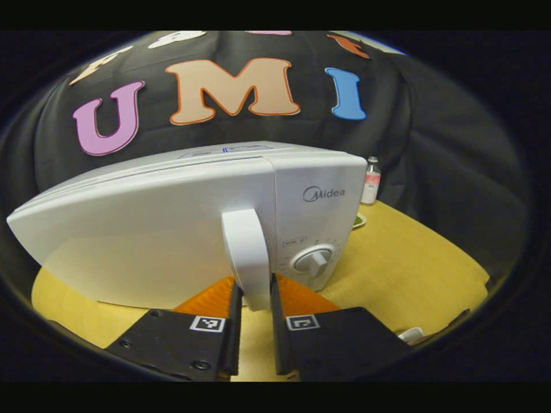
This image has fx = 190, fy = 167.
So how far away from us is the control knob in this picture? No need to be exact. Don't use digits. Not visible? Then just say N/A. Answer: Fifteen centimetres
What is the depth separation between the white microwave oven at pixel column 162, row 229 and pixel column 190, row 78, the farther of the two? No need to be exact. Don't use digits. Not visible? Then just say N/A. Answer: Twenty-one centimetres
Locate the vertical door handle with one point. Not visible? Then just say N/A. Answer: column 246, row 253
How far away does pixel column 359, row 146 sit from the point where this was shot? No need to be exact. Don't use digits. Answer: Fifty-two centimetres
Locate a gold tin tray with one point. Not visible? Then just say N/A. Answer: N/A
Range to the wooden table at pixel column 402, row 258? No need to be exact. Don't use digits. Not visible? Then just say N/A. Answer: Twenty-nine centimetres
